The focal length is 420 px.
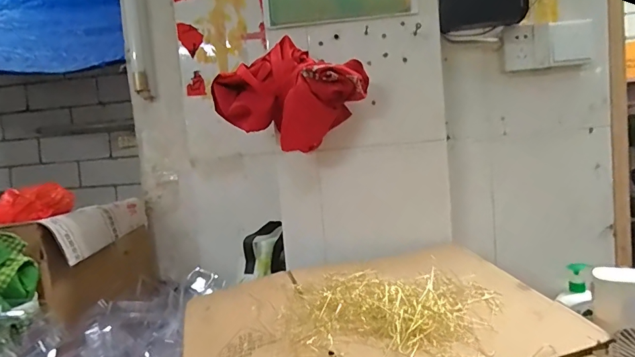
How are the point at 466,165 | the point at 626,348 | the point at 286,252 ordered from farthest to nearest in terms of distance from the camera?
the point at 466,165 > the point at 286,252 > the point at 626,348

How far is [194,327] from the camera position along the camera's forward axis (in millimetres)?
620

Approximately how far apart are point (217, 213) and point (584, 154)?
0.880 metres

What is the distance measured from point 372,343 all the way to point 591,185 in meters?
0.724

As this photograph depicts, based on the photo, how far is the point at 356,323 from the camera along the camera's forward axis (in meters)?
0.557

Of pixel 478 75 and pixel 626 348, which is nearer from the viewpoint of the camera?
pixel 626 348

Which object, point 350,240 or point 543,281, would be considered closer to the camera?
point 350,240

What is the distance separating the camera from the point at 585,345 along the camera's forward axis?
0.509 m

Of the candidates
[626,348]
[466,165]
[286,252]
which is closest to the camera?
[626,348]

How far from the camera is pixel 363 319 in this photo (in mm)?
560

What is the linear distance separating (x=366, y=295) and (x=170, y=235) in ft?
2.163

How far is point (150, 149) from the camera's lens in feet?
3.497

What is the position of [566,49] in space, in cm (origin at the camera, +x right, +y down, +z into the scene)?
(53.4, -27.7, 90.1)

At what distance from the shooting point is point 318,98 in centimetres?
72.9

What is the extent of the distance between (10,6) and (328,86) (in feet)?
7.338

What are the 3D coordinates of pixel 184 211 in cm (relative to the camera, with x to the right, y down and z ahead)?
(-34.5, 8.4, 108.8)

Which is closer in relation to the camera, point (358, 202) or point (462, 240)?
point (358, 202)

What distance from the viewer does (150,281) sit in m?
0.964

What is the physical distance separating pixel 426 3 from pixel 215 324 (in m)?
0.696

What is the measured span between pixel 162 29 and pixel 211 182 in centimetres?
39.0

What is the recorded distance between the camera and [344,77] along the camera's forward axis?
0.702 m

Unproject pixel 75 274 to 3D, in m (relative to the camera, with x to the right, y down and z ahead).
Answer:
(-0.451, 0.178, 0.783)

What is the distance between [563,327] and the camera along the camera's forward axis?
1.779ft
